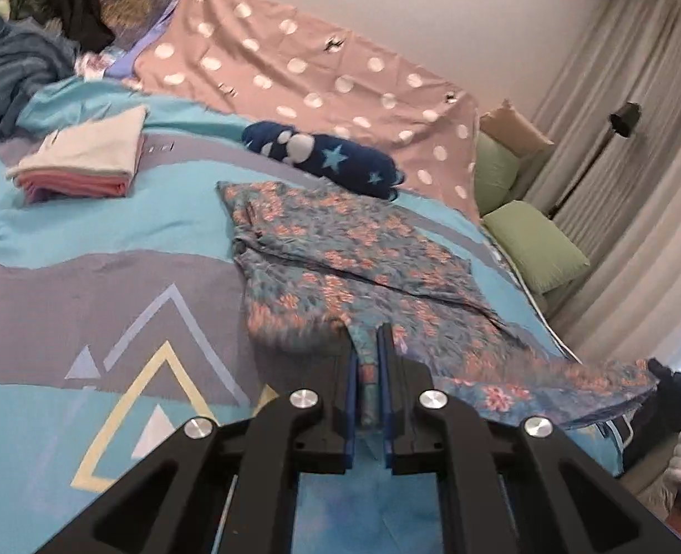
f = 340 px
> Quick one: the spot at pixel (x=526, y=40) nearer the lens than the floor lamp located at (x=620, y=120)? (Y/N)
N
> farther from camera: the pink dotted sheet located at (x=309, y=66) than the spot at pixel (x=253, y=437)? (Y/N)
Y
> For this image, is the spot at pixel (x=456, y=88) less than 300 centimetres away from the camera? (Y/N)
Y
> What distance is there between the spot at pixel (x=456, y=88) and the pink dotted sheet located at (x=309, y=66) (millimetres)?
Straight line: 738 millimetres.
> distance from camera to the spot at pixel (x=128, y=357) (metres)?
Around 0.222 metres.
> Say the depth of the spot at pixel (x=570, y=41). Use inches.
About 51.9 inches.
